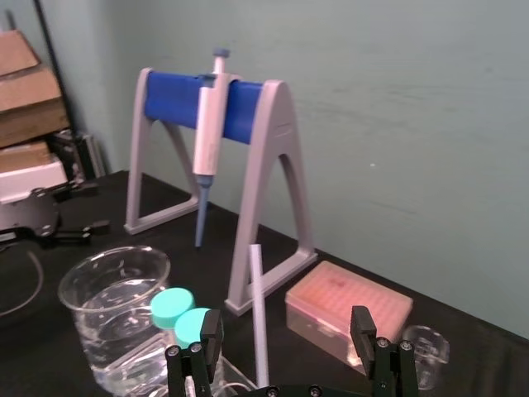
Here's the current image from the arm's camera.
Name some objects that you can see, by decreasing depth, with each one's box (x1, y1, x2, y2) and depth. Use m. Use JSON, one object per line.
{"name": "cardboard box", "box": [0, 141, 51, 173], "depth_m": 1.530}
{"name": "cardboard box", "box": [0, 31, 69, 148], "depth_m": 1.523}
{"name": "white box", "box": [0, 158, 67, 203], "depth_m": 1.512}
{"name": "pipette", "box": [193, 49, 238, 248], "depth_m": 0.369}
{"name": "pipette tip box", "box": [285, 261, 412, 373], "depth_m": 0.352}
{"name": "pipette stand", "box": [125, 69, 317, 315], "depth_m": 0.349}
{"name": "glass beaker", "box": [59, 246, 171, 396], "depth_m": 0.330}
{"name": "glass beaker", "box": [403, 325, 450, 390], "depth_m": 0.328}
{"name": "tube with turquoise cap", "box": [150, 288, 194, 344], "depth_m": 0.258}

